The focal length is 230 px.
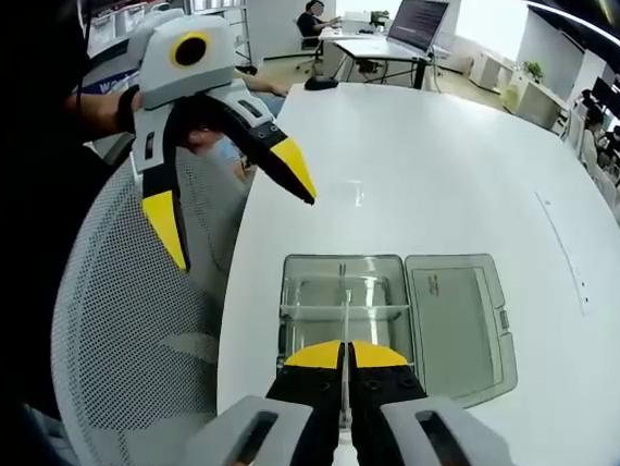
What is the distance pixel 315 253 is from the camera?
0.28 meters

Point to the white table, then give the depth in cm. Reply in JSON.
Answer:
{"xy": [429, 181], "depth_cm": 34.0}

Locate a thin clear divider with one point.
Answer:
[343, 292]

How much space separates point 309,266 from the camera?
0.24 m

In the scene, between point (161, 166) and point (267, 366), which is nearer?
point (161, 166)

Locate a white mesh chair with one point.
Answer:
[135,333]

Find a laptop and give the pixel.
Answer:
[412, 23]

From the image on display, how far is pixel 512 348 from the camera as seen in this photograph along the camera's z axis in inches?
5.71

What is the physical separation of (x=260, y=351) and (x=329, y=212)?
0.20 metres

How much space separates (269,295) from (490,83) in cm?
500.0

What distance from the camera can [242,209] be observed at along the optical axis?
34.8 centimetres

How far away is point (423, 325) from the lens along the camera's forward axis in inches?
7.39

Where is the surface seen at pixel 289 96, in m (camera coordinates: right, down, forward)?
(-0.066, -0.382, 0.564)

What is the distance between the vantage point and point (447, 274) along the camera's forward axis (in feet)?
0.70

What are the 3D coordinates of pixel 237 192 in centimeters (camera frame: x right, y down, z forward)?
(-11.3, -6.3, 34.3)

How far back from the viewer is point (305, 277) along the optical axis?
0.26 metres

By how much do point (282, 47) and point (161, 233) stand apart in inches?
198.29

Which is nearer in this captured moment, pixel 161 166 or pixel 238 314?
pixel 161 166

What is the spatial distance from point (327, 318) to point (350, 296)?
36 millimetres

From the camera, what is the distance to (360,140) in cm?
41.3

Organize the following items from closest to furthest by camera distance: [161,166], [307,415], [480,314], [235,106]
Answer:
1. [307,415]
2. [161,166]
3. [235,106]
4. [480,314]

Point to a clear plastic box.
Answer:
(311, 301)
